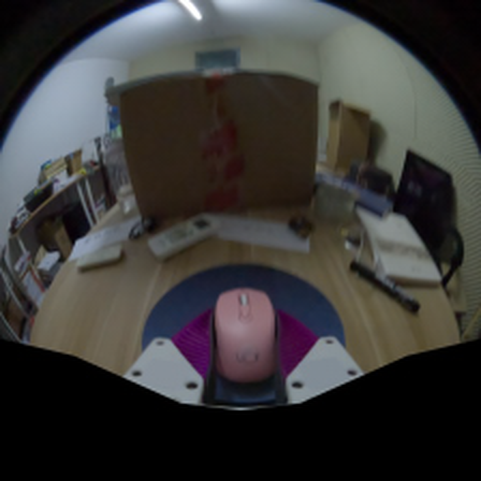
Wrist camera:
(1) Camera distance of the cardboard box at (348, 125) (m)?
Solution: 1.416
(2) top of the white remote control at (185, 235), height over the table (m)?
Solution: 0.018
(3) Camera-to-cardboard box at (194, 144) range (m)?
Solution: 0.315
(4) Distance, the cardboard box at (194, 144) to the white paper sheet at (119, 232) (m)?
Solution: 0.259
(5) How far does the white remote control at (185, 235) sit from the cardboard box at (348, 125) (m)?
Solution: 2.011
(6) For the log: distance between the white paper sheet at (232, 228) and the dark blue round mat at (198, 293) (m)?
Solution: 0.161
